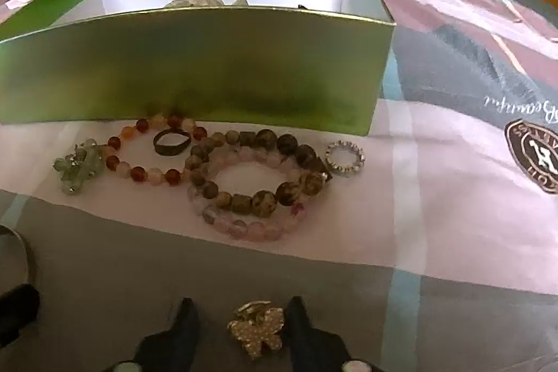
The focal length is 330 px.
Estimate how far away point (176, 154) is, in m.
0.172
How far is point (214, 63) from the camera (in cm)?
15.2
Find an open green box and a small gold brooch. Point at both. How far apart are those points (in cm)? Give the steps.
Open green box: at (194, 77), depth: about 16.1 cm
Small gold brooch: at (257, 331), depth: about 11.9 cm
Gap across the image: about 12.0 cm
Depth gap = 16.1 - 11.9 = 4.2 cm
Straight-line distance = sqrt(gap across the image^2 + depth gap^2) = sqrt(12.0^2 + 4.2^2) = 12.7 cm
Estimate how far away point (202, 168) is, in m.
0.164
